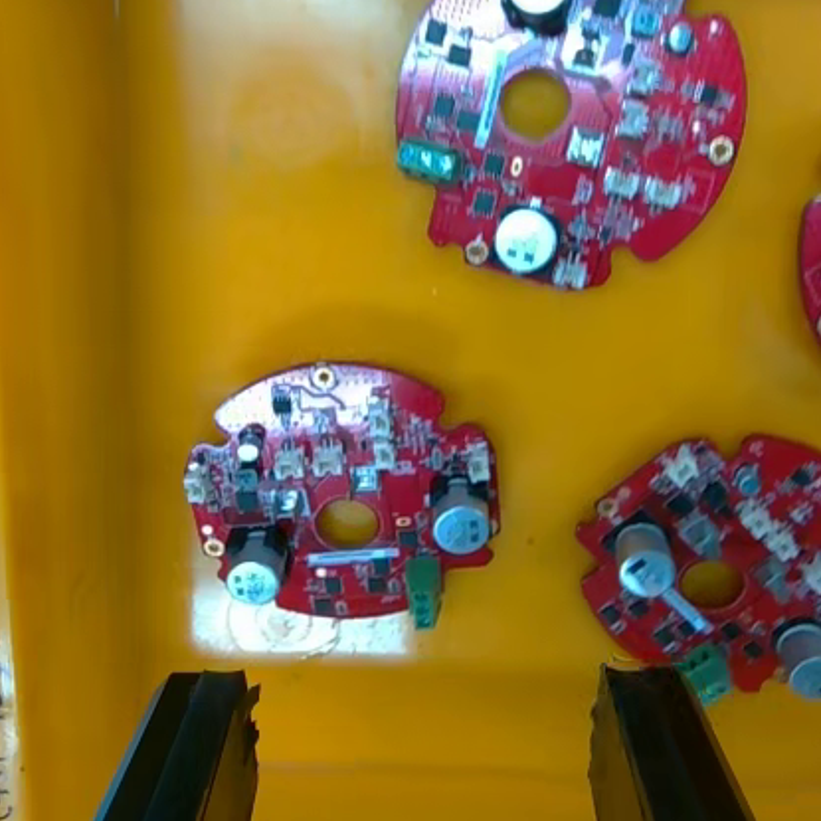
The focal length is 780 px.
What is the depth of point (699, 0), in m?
0.21
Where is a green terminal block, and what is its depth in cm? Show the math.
Location: (424, 580)
Edge pixels: (423, 554), (423, 628)
Size in pixels = 628 - 554 = 74 px
Real size ~ 2.2 cm
Depth = focal length * real size / size in pixels = 780 * 2.2 / 74 = 23.2 cm
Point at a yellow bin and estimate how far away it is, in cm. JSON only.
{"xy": [196, 4], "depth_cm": 20.9}
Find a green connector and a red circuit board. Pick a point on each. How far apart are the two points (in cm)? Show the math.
Green connector: pixel (434, 163), depth ~ 20.1 cm
Red circuit board: pixel (641, 141), depth ~ 20.4 cm
Gap in the image plane ~ 5.5 cm
Depth gap = 20.4 - 20.1 = 0.3 cm
Straight-line distance = sqrt(gap in the image plane**2 + depth gap**2) = sqrt(5.5**2 + 0.3**2) = 5.5 cm
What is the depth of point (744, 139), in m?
0.21
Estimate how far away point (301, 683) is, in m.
0.26
